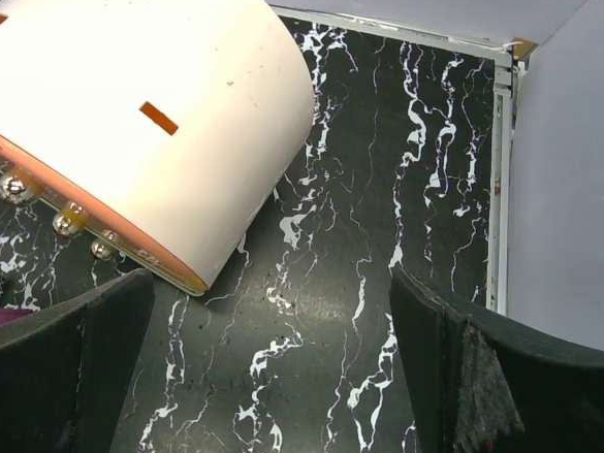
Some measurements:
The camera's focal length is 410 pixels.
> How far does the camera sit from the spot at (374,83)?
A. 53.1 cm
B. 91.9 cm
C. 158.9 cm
A. 53.1 cm
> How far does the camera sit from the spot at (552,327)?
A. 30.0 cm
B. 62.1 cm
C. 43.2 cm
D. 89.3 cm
C. 43.2 cm
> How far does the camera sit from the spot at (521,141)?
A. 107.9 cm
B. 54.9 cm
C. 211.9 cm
B. 54.9 cm
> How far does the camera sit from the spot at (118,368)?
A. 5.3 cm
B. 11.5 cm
B. 11.5 cm
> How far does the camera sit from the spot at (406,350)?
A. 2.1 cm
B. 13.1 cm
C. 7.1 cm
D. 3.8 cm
B. 13.1 cm
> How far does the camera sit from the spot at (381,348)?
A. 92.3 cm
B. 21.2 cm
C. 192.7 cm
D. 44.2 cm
D. 44.2 cm
